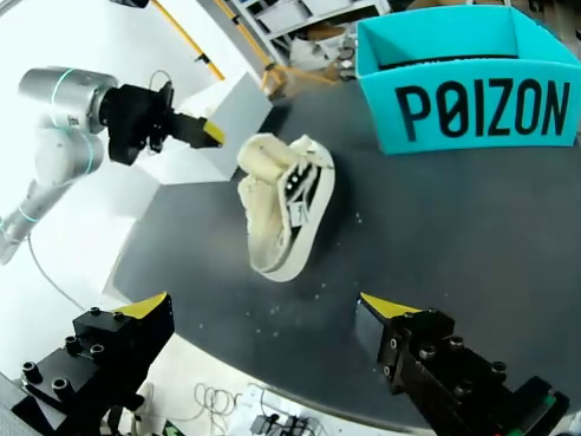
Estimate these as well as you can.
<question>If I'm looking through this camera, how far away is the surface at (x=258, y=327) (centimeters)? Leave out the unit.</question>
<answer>34.7</answer>
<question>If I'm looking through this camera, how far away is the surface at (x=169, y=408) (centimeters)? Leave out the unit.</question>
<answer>108.8</answer>
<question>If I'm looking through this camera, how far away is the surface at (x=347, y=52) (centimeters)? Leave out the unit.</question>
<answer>154.6</answer>
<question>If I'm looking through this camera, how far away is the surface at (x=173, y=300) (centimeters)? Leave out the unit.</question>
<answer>46.7</answer>
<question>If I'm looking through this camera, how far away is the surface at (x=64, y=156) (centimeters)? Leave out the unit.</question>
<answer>26.2</answer>
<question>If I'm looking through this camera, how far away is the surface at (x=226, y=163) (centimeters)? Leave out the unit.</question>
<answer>58.0</answer>
